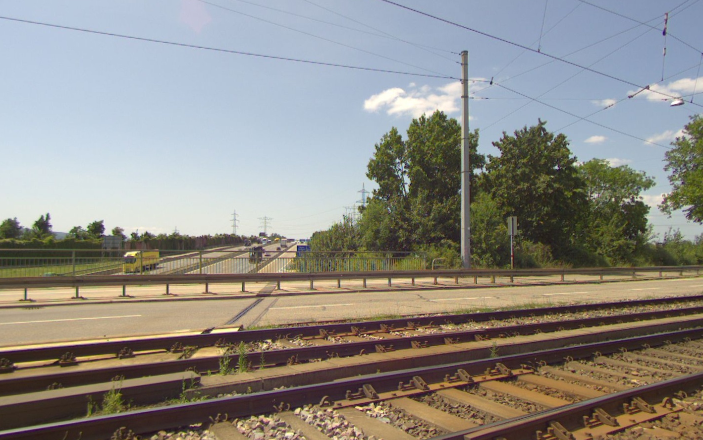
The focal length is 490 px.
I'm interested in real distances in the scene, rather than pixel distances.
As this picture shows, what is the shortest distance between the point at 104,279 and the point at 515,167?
3196cm

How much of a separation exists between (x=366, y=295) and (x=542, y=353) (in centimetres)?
1076

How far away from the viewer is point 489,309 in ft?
39.3

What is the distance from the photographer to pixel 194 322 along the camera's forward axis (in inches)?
392

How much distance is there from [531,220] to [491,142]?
23.7 feet

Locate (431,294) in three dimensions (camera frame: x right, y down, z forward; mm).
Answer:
(2844, 2607, 17867)

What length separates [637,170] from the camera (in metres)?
47.5

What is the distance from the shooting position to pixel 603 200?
1773 inches

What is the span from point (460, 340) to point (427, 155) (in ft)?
93.8

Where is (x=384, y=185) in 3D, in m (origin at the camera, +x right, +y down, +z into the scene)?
(2.26, -2.28, 34.69)

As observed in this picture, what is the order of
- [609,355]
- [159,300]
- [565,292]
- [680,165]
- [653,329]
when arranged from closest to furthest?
[609,355] < [653,329] < [159,300] < [565,292] < [680,165]

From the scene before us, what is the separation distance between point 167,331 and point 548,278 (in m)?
23.9

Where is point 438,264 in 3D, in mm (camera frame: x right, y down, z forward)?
(4726, 2335, 27254)

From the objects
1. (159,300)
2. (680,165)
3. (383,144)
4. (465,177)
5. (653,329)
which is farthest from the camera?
(680,165)

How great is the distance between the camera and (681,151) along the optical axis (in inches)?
2452

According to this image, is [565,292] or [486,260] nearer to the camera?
[565,292]

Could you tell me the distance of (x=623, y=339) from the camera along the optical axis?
28.8 feet

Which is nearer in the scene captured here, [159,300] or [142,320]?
[142,320]

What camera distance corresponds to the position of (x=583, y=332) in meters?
8.28

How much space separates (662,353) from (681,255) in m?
52.1

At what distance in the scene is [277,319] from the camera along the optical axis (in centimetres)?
1053

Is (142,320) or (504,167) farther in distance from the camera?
(504,167)

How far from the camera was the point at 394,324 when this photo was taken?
29.8 ft
